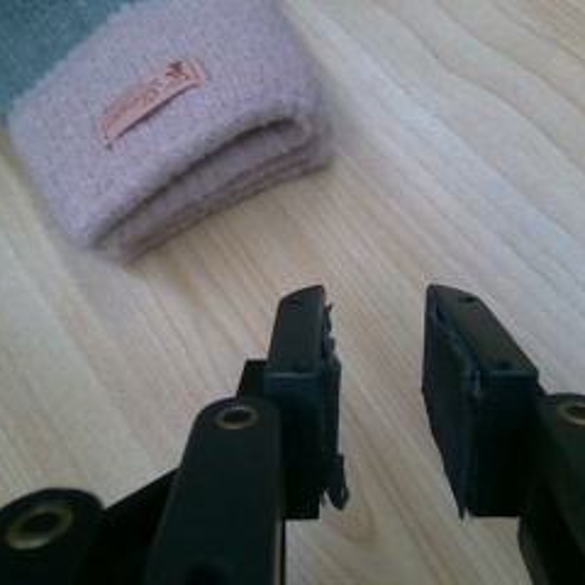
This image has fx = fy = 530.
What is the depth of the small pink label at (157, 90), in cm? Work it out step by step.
Actual span: about 3.2 cm
Endpoints: (98, 132), (198, 62)
Apparent span = sqrt((198 - 98)^2 + (132 - 62)^2) = 122 px
Distance from the camera = focal length * actual span / apparent span = 530 * 3.2 / 122 = 13.9 cm
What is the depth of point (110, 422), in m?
0.15
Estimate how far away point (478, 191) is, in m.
0.16
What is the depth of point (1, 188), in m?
0.17
